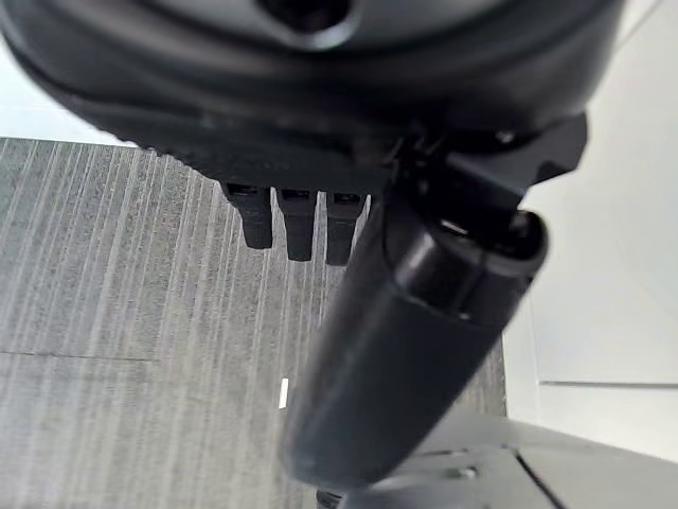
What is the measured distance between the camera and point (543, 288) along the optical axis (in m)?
0.559

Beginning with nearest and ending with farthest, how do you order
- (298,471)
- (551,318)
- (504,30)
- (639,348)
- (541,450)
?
(504,30), (298,471), (541,450), (639,348), (551,318)

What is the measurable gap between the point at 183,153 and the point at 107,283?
686mm

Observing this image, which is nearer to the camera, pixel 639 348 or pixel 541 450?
pixel 541 450

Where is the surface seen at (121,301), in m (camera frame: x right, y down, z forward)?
(-0.428, 0.062, 0.590)

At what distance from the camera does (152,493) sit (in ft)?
1.660

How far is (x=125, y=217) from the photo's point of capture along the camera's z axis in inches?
24.97

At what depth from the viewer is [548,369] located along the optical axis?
542 millimetres

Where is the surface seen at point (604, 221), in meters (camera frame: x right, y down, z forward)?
(0.338, -0.063, 0.433)

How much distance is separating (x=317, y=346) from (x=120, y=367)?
0.649m

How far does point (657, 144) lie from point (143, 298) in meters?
0.797

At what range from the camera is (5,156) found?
641 mm

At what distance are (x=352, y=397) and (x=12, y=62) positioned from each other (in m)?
0.788

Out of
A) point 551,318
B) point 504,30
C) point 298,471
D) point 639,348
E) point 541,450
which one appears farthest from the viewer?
point 551,318

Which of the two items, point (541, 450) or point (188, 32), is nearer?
point (188, 32)

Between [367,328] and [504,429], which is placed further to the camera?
[504,429]

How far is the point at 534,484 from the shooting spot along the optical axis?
89 mm

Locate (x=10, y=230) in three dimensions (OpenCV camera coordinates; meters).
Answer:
(-0.657, -0.071, 0.602)

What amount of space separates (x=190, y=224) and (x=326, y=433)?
26.34 inches

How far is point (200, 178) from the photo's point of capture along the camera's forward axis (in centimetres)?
67.4

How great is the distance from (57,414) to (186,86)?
72.5 centimetres

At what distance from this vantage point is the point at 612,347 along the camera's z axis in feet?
1.355

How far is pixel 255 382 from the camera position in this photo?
1.875ft
